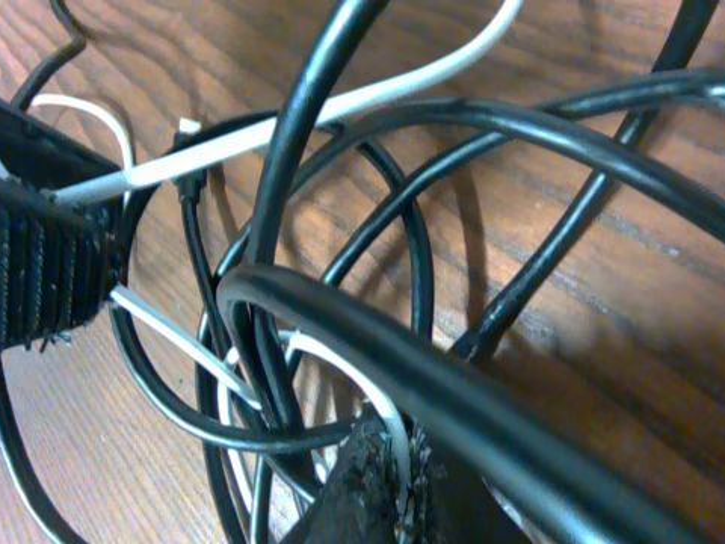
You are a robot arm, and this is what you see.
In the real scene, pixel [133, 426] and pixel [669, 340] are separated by 7 in, point to point.
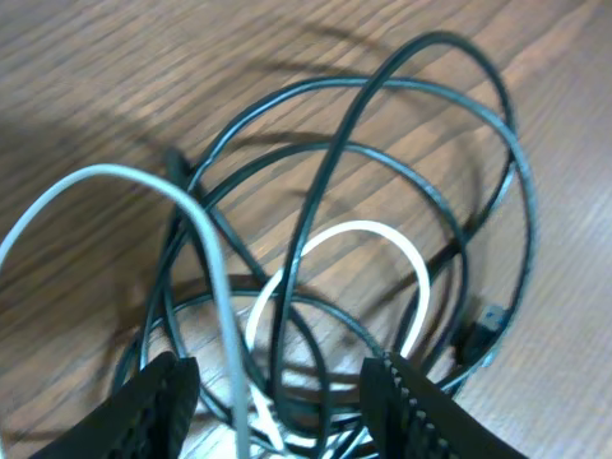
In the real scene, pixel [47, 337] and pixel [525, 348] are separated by 9 in, point to point.
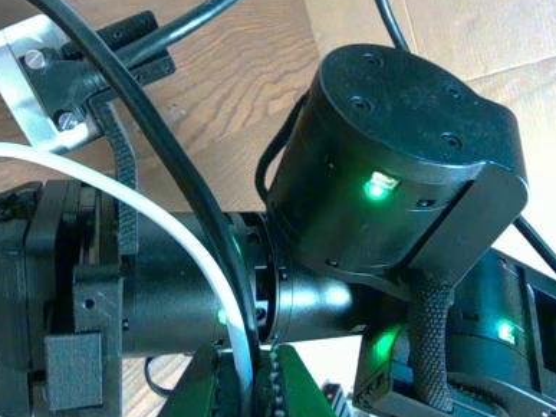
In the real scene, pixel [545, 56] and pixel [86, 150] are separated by 28 in, point to point.
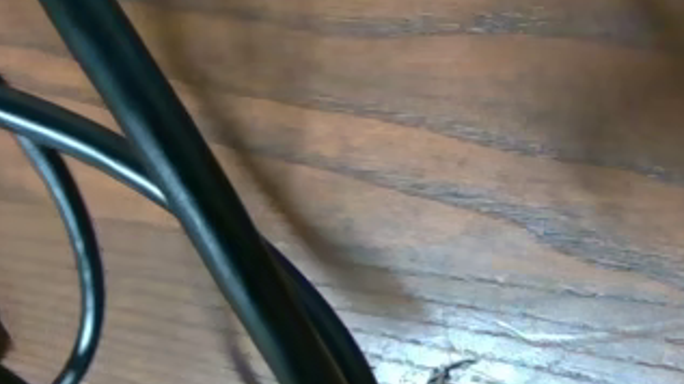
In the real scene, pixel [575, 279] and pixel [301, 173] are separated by 3 in, point to point.
